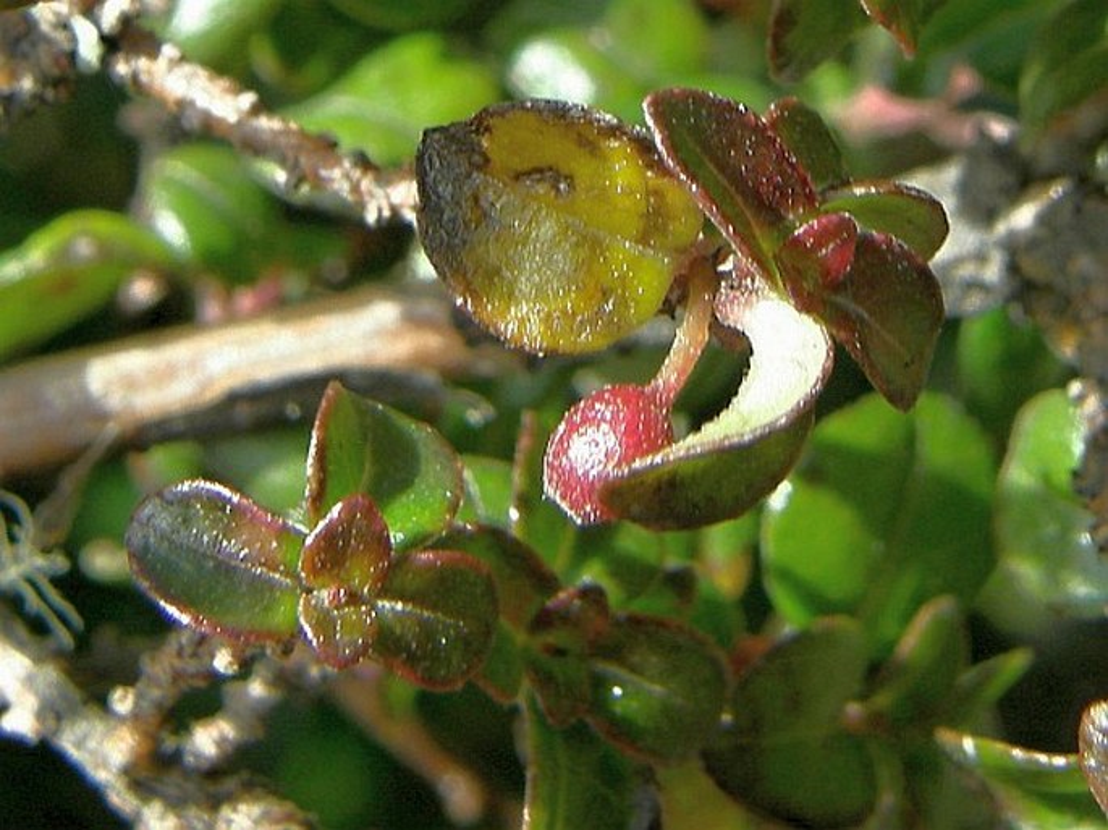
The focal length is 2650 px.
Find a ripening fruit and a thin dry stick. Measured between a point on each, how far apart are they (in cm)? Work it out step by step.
Ripening fruit: at (602, 445), depth ≈ 7.9 cm
Thin dry stick: at (259, 130), depth ≈ 9.9 cm
Difference in the image plane ≈ 1.7 cm
Depth difference = 9.9 - 7.9 = 2.0 cm
Total distance = √(difference in the image plane² + depth difference²) = √(1.7² + 2.0²) = 2.6 cm
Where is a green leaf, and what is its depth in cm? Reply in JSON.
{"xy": [552, 224], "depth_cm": 8.2}
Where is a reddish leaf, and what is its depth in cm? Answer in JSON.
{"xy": [877, 311], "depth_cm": 8.1}
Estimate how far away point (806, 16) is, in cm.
9.0
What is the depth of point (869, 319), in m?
0.081
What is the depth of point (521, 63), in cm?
12.4
